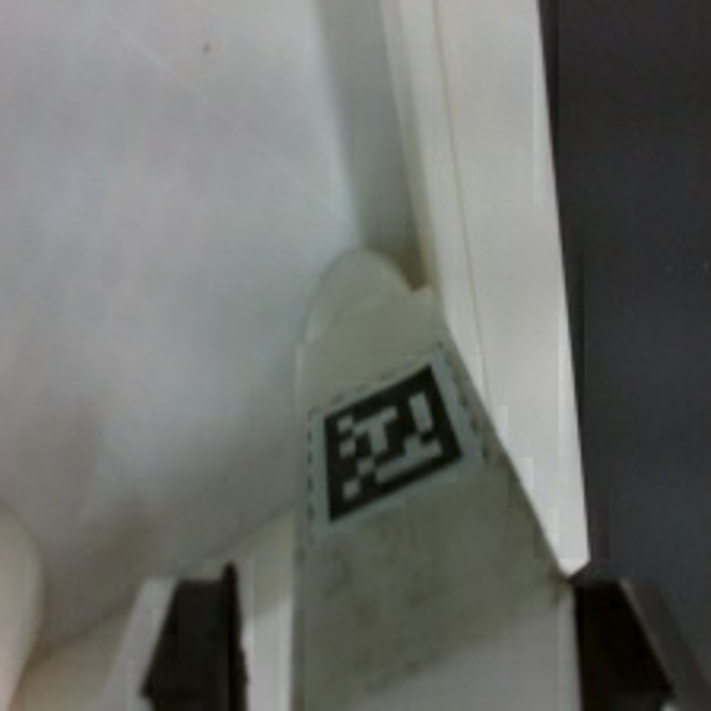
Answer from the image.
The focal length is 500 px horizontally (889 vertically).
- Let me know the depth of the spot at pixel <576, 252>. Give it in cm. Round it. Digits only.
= 15
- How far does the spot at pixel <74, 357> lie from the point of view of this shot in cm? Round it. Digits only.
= 14
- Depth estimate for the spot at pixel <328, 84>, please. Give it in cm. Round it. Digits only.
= 13
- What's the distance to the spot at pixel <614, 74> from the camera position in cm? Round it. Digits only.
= 14
